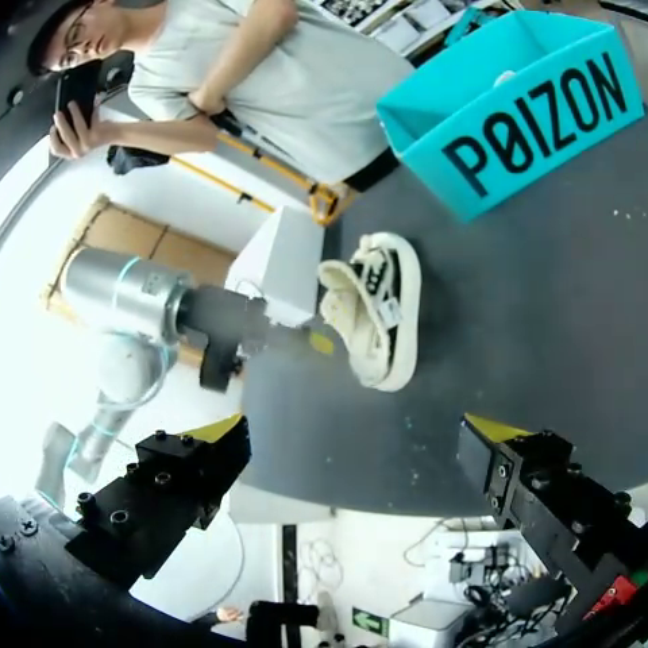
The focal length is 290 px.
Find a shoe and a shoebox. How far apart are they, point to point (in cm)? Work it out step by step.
Shoe: at (377, 312), depth ≈ 36.6 cm
Shoebox: at (517, 108), depth ≈ 22.6 cm
Gap in the image plane ≈ 29.1 cm
Depth gap = 36.6 - 22.6 = 14.0 cm
Total distance = √(gap in the image plane² + depth gap²) = √(29.1² + 14.0²) = 32.3 cm
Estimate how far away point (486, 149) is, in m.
0.282
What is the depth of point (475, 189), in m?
0.340
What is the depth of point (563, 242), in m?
0.263
